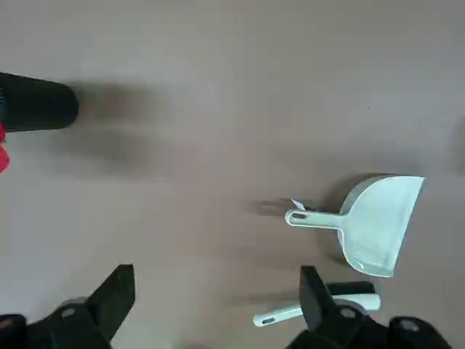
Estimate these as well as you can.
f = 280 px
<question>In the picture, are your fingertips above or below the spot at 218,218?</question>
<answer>below</answer>
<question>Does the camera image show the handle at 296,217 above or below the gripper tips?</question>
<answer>above</answer>
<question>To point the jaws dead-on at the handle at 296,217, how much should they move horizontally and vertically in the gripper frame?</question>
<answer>right: 4.9 in / down: 3.0 in</answer>
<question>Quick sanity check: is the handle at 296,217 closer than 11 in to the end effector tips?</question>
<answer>no</answer>
